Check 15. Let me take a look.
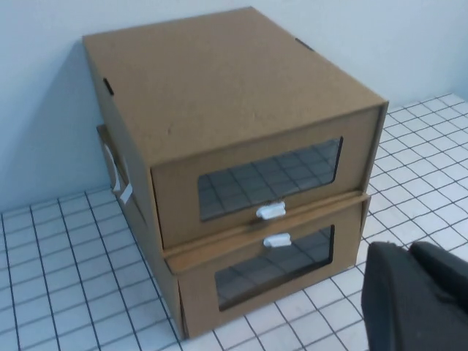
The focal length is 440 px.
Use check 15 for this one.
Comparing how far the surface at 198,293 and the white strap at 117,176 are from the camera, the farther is the white strap at 117,176.
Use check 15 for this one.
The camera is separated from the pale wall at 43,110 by 678 mm.
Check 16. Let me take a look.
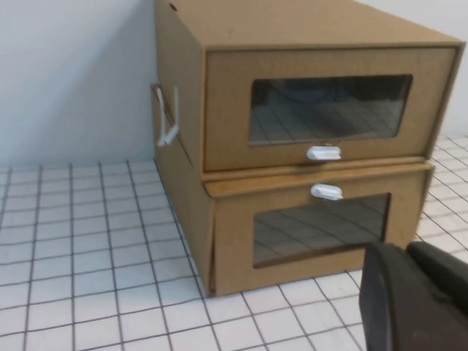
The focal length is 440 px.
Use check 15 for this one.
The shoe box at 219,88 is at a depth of 518 mm.
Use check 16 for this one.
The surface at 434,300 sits 85 mm from the camera.
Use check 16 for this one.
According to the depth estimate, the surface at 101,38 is 670 mm from the camera.
